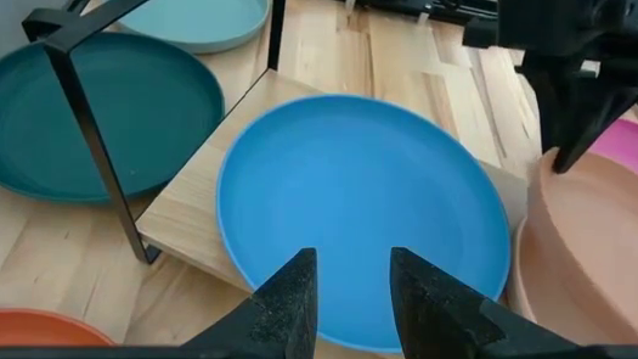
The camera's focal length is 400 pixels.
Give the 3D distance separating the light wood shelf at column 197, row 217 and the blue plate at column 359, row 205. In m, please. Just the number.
0.113

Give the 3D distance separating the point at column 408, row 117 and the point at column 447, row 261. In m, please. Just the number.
0.121

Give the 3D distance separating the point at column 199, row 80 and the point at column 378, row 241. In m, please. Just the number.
0.234

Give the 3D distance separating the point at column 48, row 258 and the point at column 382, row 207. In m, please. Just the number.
0.238

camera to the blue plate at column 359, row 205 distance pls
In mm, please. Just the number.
286

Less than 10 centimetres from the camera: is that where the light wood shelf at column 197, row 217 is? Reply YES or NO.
NO

